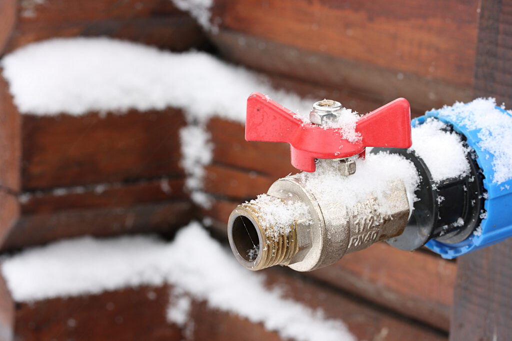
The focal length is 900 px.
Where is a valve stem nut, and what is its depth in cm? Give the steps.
Position in the image: (325, 112)
Edges: (309, 119), (341, 105)
Span in pixels = sqrt((341 - 309)^2 + (119 - 105)^2) = 35 px
True span ≈ 1.1 cm
Distance from the camera = focal length * true span / span in pixels = 900 * 1.1 / 35 = 28.3 cm
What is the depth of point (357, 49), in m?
0.441
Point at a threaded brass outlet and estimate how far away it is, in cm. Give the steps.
Position in the image: (259, 239)
Edges: (229, 219), (291, 258)
Span in pixels = sqrt((291 - 229)^2 + (258 - 219)^2) = 73 px
True span ≈ 2.3 cm
Distance from the camera = focal length * true span / span in pixels = 900 * 2.3 / 73 = 28.4 cm
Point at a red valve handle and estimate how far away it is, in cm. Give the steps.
Position in the image: (325, 139)
Edges: (245, 129), (409, 132)
Span in pixels = sqrt((409 - 245)^2 + (132 - 129)^2) = 164 px
True span ≈ 5.2 cm
Distance from the camera = focal length * true span / span in pixels = 900 * 5.2 / 164 = 28.5 cm
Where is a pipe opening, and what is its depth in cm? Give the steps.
Position in the image: (246, 238)
Edges: (239, 215), (252, 261)
Span in pixels = sqrt((252 - 239)^2 + (261 - 215)^2) = 48 px
True span ≈ 1.6 cm
Distance from the camera = focal length * true span / span in pixels = 900 * 1.6 / 48 = 30.0 cm
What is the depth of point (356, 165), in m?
0.300
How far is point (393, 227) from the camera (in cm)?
30.8
